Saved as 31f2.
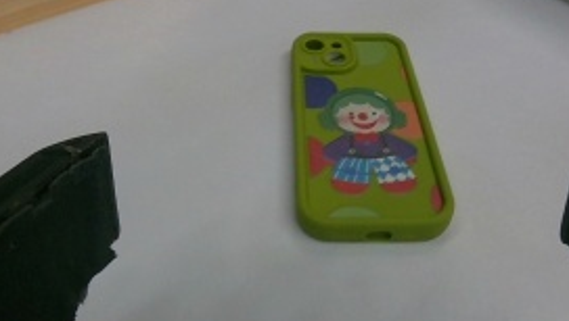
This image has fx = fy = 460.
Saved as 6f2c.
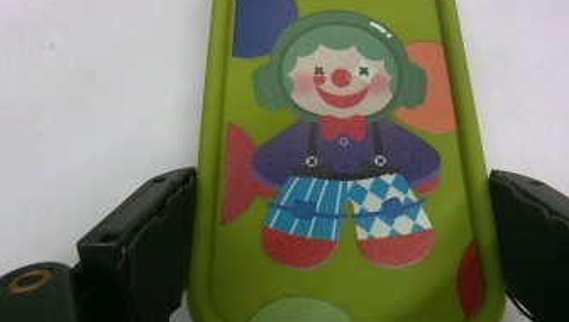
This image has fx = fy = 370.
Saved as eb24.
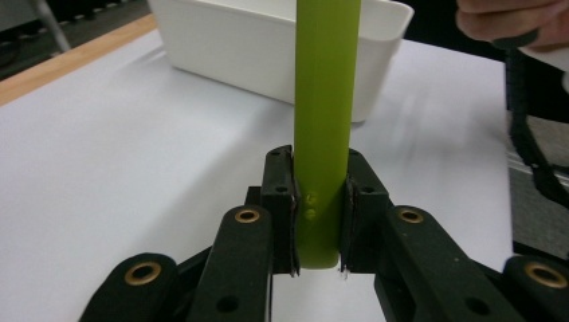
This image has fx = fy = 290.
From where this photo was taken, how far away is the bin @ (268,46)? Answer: About 11.2 inches
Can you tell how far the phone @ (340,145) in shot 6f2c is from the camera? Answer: About 3.5 inches
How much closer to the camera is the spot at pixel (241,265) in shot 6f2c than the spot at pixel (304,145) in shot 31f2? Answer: 6.2 inches
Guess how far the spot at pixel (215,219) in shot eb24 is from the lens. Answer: About 8.9 inches
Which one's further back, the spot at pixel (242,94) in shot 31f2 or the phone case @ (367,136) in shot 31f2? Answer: The spot at pixel (242,94) in shot 31f2
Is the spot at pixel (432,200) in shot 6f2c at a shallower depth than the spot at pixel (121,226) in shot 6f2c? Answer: No
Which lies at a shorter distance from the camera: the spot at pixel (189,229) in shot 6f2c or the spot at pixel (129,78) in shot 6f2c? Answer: The spot at pixel (189,229) in shot 6f2c
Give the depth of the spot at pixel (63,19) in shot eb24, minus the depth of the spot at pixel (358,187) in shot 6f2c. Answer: 71.1 inches
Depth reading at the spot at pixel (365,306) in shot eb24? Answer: About 7.3 inches
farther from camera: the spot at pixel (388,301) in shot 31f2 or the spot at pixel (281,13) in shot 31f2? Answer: The spot at pixel (281,13) in shot 31f2
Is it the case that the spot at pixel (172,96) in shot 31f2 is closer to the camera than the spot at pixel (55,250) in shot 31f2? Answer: No
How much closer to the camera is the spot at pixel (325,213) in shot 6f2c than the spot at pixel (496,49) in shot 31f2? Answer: 8.9 inches
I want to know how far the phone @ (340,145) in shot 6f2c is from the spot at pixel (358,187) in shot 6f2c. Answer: About 0.5 inches
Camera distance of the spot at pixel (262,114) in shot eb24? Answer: About 12.4 inches
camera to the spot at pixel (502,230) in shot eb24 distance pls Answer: About 8.9 inches
